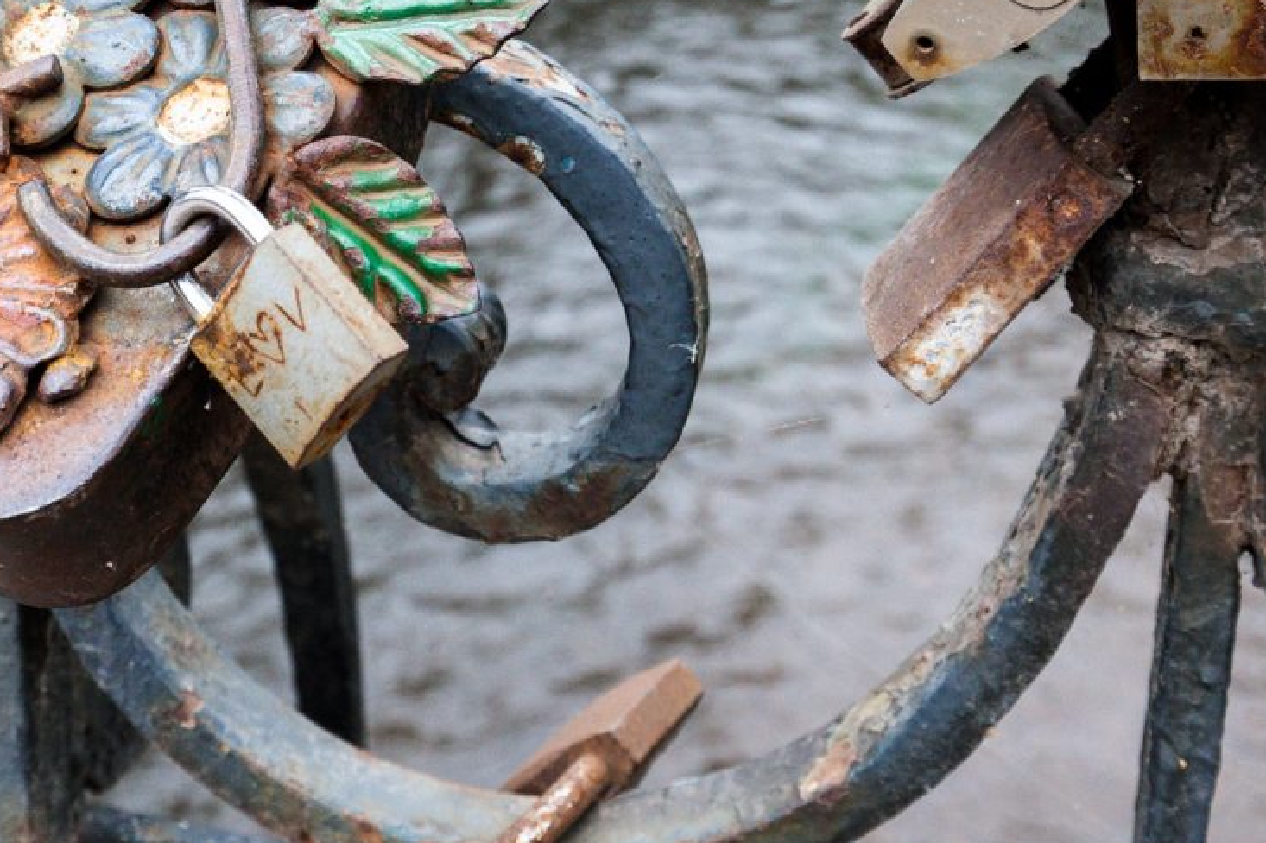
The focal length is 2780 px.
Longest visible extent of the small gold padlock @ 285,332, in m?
0.055 m
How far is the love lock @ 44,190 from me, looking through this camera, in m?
0.583 m
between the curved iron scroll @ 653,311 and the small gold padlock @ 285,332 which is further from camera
the curved iron scroll
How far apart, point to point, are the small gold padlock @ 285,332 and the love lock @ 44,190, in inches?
3.0 in
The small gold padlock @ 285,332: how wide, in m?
0.032 m
